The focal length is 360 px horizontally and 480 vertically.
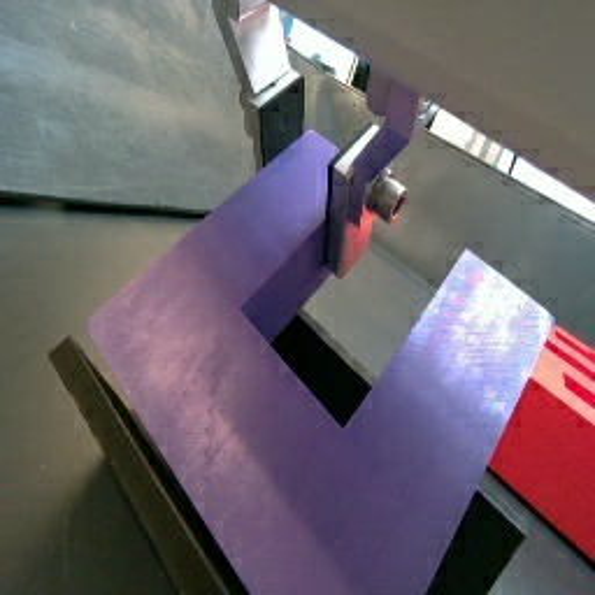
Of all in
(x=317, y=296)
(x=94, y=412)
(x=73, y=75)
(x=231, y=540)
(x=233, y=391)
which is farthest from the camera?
(x=317, y=296)

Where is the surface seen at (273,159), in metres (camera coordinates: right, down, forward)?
(-0.010, -0.056, 0.197)

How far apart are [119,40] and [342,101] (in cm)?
39.6

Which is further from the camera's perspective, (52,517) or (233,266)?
(233,266)

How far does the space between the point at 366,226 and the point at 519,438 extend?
13.9 cm

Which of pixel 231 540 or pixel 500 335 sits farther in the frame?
pixel 500 335

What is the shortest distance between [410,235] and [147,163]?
1.262ft

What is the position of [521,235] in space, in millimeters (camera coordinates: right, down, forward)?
(305, -61, 475)

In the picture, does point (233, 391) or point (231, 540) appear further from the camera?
point (233, 391)

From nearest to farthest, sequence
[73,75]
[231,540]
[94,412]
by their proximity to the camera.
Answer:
[94,412], [231,540], [73,75]

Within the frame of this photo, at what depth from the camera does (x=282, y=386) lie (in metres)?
0.13

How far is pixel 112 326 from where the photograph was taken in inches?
5.67

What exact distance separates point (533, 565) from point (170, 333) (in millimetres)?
195

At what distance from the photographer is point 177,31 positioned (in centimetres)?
34.7

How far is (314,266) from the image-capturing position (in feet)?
0.60

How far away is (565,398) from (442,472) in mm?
141

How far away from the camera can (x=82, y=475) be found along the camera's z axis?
0.12 meters

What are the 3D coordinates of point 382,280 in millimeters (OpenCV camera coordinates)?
(111, -16, 442)

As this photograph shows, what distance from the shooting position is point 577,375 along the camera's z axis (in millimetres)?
260

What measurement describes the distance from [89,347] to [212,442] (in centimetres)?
7.5

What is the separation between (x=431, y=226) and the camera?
20.73 inches

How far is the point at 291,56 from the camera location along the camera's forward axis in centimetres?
53.0

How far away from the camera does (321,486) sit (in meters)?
0.12
